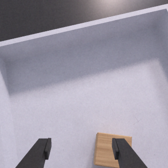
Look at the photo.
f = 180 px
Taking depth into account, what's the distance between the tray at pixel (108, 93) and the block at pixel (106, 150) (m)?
0.07m.

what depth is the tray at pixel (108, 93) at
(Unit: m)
0.22m.

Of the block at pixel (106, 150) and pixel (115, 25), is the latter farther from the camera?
Yep.

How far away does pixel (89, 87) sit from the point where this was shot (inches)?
9in.

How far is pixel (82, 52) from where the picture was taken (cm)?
23cm.

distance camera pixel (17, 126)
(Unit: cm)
20cm.

